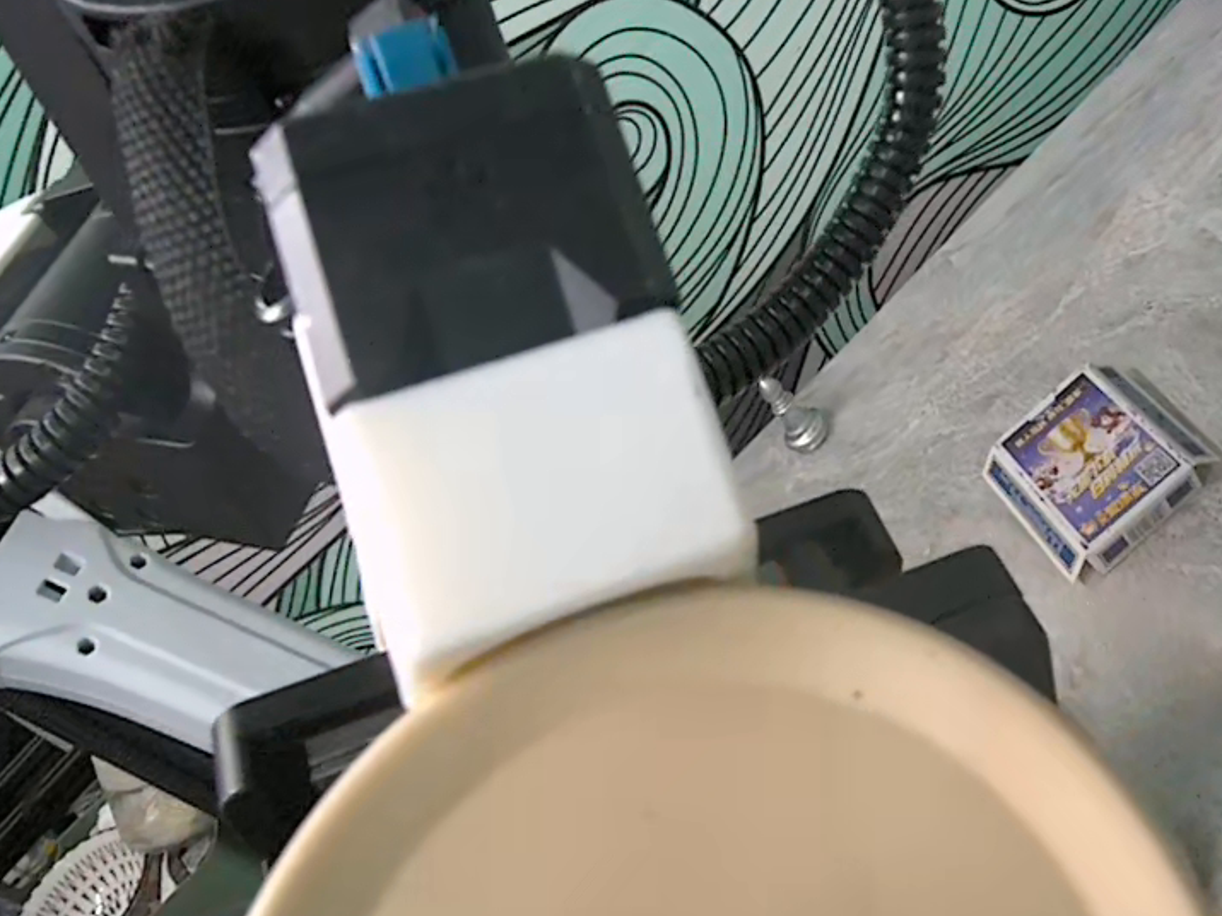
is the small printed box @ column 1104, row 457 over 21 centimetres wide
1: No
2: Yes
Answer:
1: No
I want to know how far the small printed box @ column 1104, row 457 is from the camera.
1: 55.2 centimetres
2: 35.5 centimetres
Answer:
1: 55.2 centimetres
